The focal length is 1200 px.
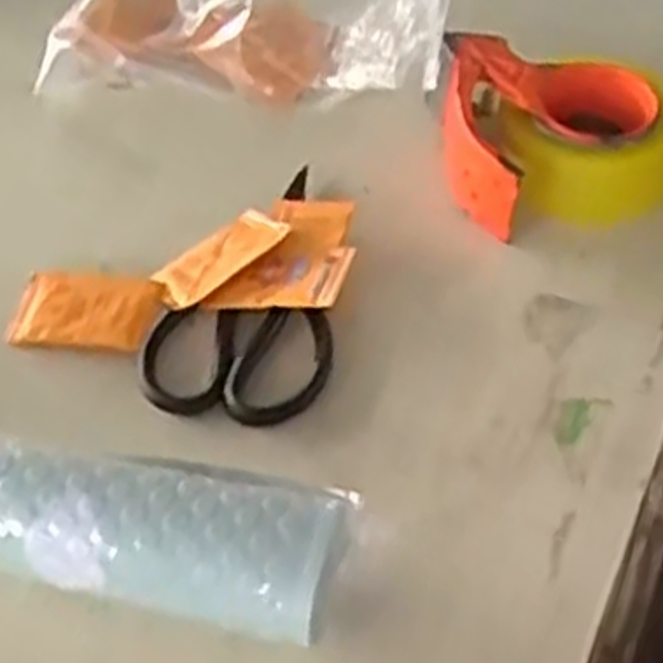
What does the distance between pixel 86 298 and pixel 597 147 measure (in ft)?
1.089

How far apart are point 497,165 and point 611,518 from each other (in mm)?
230

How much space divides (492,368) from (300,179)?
0.669ft

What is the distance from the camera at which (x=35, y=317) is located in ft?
2.295

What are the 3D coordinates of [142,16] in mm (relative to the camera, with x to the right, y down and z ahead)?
(-141, -235, 903)

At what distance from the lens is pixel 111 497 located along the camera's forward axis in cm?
54.2

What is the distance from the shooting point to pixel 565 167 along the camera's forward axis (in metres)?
0.756

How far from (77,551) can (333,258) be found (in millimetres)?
243

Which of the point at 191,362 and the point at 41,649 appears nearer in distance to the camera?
the point at 41,649

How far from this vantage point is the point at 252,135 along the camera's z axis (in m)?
0.856

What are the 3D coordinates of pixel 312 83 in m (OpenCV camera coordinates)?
(-0.013, -0.174, 0.838)

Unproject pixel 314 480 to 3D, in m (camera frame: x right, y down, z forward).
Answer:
(-0.009, 0.076, 0.614)

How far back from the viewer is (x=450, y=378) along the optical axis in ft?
2.199

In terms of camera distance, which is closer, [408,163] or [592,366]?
[592,366]

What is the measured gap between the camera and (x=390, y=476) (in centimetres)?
61.6

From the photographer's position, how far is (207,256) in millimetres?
737

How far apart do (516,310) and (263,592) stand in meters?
0.267

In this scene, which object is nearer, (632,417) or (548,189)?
(632,417)

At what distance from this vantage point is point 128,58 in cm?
85.9

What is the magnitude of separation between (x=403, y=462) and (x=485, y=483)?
0.144 ft

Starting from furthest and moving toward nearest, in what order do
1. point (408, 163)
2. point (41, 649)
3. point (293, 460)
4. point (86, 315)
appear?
point (408, 163), point (86, 315), point (293, 460), point (41, 649)

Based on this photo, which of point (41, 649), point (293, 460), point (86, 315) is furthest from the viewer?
point (86, 315)

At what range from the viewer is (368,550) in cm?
57.2
